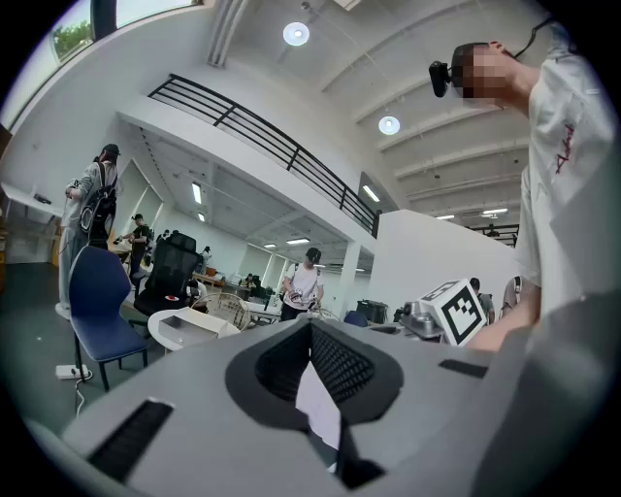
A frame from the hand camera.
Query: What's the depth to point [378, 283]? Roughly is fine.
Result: around 11 ft
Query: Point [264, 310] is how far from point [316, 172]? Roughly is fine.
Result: around 10 ft
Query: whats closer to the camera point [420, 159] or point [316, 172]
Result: point [316, 172]
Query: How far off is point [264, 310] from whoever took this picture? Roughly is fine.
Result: around 7 ft
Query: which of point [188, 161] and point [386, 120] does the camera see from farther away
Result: point [386, 120]
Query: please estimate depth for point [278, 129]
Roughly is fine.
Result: around 8 ft
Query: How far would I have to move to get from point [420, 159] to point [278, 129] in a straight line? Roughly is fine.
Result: around 16 ft
